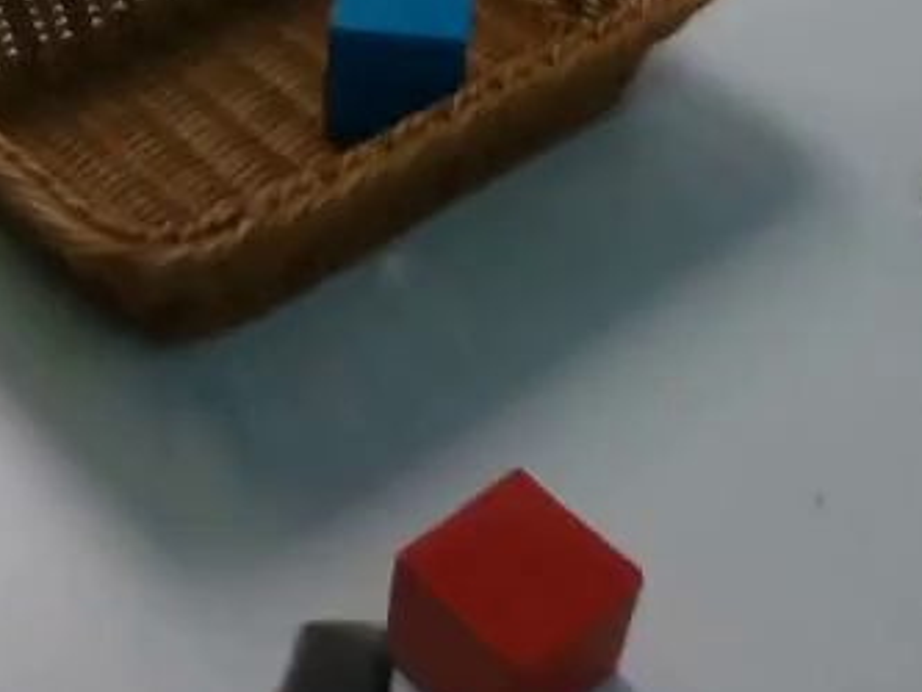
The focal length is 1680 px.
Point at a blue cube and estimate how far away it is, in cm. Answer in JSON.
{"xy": [402, 9], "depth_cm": 61.8}
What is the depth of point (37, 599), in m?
0.506
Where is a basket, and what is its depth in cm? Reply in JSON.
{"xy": [106, 62], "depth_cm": 67.6}
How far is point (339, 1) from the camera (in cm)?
61.9
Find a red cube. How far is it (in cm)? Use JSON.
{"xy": [513, 596], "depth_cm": 45.1}
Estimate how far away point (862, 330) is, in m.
0.602
